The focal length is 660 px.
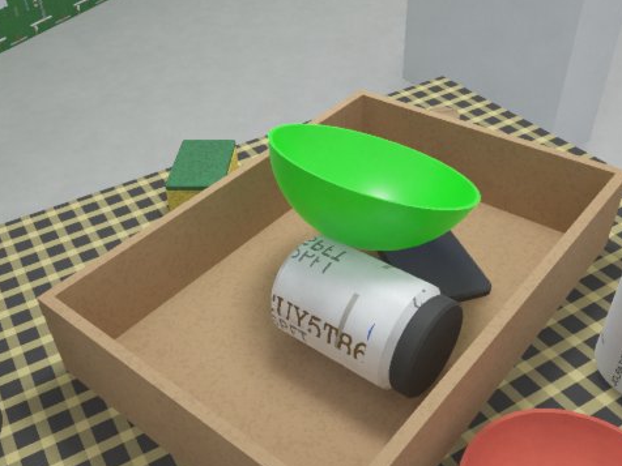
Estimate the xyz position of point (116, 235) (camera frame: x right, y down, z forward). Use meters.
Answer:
(-0.184, 0.002, 0.621)

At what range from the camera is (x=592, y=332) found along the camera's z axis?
510mm

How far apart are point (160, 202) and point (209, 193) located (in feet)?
0.46

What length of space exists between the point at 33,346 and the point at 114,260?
0.11 meters

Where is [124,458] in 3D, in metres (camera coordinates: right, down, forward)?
(-0.124, 0.150, 0.429)

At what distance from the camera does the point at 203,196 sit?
1.756ft

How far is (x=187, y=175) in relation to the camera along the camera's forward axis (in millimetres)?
630

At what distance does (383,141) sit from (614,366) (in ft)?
0.81

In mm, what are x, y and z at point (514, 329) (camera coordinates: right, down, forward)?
(132, 63, 439)

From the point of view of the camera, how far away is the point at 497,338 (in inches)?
16.25

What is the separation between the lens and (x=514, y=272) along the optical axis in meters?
0.56

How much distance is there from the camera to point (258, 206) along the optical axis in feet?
1.96

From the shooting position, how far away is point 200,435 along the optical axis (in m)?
0.38

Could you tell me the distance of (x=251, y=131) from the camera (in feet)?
6.95

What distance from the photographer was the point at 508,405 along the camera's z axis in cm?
45.8
